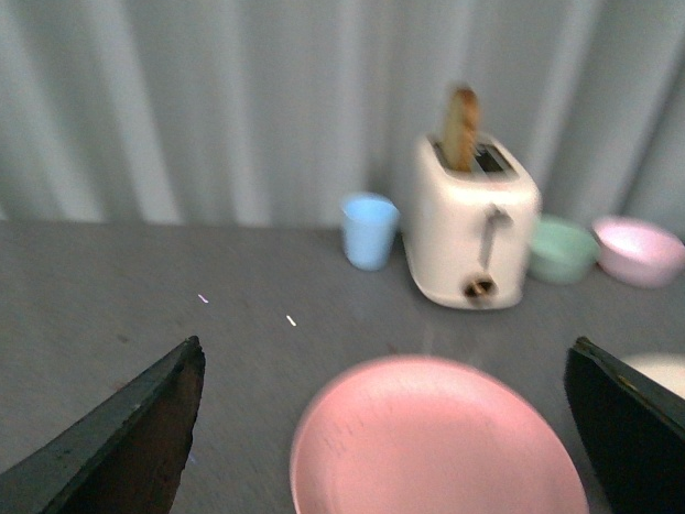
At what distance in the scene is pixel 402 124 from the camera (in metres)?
0.669

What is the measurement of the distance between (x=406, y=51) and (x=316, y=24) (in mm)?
130

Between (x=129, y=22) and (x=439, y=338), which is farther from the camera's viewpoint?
(x=129, y=22)

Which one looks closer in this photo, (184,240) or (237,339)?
(237,339)

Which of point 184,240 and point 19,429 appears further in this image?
point 184,240

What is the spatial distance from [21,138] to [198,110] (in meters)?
0.298

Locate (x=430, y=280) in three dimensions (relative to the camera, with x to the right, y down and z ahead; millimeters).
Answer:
(111, 30, 560)

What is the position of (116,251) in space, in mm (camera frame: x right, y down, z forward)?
(-345, -8, 667)

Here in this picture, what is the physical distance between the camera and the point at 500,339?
520 millimetres

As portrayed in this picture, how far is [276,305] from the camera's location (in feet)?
1.840

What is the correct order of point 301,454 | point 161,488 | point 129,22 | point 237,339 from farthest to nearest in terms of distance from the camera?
point 129,22, point 237,339, point 301,454, point 161,488

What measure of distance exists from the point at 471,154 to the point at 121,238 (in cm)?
54.7

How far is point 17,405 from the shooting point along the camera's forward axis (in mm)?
418

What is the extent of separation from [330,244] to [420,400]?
32.3cm

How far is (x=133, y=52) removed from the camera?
1.964 ft

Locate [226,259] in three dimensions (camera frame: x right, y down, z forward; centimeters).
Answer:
(-17.3, 0.3, 65.6)

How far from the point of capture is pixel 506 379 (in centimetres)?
47.1

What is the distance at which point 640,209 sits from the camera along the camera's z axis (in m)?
0.718

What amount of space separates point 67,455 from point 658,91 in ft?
2.495

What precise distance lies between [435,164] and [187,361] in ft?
1.632

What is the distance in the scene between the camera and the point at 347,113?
64.1 centimetres

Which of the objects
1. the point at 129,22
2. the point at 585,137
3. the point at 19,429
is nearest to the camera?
the point at 19,429

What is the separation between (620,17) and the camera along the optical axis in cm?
58.9
